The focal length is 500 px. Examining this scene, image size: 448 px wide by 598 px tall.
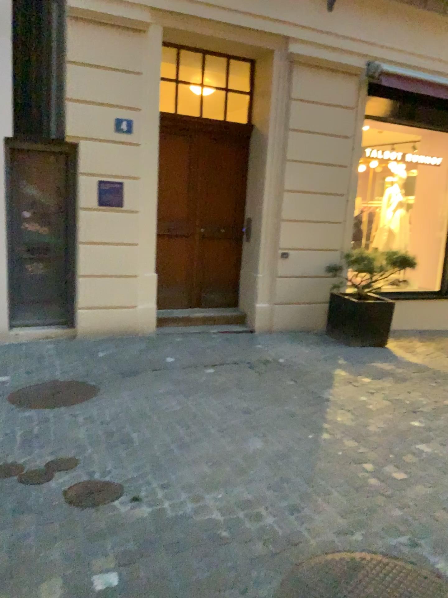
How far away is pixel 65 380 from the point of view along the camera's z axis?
14.3 ft

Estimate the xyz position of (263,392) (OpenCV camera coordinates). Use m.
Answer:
(0.34, 0.84, 4.21)

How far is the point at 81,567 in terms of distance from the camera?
193cm

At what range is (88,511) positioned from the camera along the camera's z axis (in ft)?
7.66

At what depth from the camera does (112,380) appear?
14.4 feet

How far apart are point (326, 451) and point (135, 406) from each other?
4.84 feet

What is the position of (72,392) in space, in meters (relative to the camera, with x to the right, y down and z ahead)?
(-1.22, 0.81, 4.05)

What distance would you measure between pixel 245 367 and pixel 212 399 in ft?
3.47

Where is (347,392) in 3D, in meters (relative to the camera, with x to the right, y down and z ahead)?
(1.08, 0.87, 4.33)

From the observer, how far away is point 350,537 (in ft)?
7.15

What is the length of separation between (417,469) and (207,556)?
1.48 meters

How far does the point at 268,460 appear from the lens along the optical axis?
2928 millimetres

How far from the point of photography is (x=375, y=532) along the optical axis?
7.29ft

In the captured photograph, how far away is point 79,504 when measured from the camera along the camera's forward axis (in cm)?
239

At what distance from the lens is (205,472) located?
2.76 m

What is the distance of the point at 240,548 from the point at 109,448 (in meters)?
1.22
